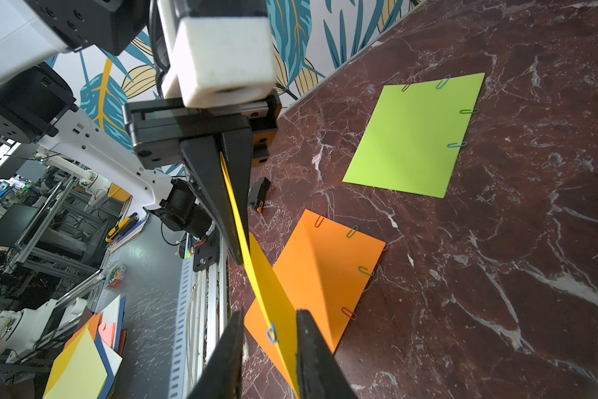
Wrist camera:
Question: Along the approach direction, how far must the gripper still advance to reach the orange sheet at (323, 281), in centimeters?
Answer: 18.7 cm

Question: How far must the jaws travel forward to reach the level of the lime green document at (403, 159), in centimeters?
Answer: 28.4 cm

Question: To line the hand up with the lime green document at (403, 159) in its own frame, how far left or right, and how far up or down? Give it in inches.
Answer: 8.2 in right, 1.4 in down

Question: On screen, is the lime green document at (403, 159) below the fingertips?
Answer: No

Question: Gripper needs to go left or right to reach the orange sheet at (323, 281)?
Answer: Right

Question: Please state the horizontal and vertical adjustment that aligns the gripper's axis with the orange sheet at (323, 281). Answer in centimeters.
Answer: 7.9 cm right, 17.6 cm down

